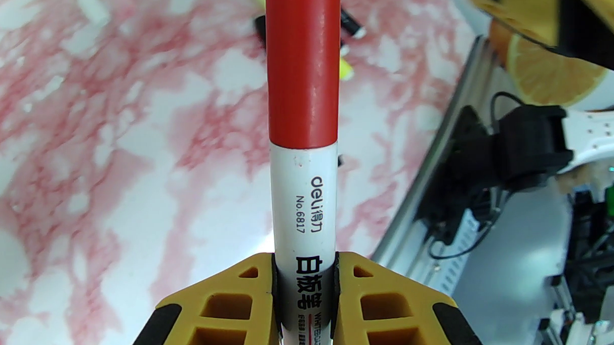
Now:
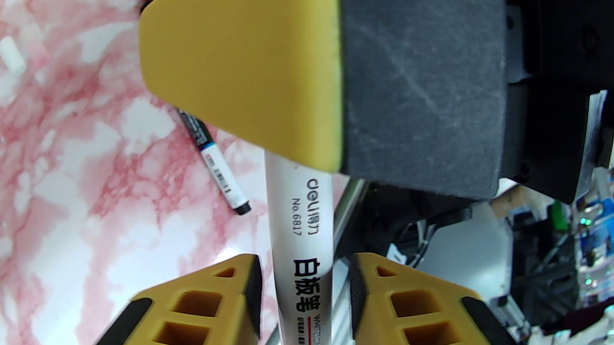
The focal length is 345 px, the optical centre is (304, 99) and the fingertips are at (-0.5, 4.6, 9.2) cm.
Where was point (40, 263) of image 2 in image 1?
[118, 218]
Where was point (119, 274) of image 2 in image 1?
[204, 228]
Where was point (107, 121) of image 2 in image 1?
[199, 72]
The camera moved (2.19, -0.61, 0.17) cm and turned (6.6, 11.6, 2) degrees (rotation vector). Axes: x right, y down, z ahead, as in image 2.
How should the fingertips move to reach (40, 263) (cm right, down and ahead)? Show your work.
Same point in image 1: (118, 218)
Lens distortion: too large to triangulate
Depth: about 15.0 cm
Right of the camera: about -17.6 cm
Down from the camera: about 11.0 cm
Offset = (right, down, depth) - fingertips = (-17.6, 11.0, 15.0) - (-0.5, 4.6, 9.2) = (-17.1, 6.4, 5.8) cm
Would the fingertips close on that exact spot? no
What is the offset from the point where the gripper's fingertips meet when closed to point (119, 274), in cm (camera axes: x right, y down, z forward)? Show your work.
Same point in image 1: (204, 228)
Lens distortion: too large to triangulate
Depth: about 18.9 cm
Right of the camera: about -13.1 cm
Down from the camera: about 12.4 cm
Offset = (right, down, depth) - fingertips = (-13.1, 12.4, 18.9) - (-0.5, 4.6, 9.2) = (-12.6, 7.8, 9.7) cm
Would the fingertips close on that exact spot? no
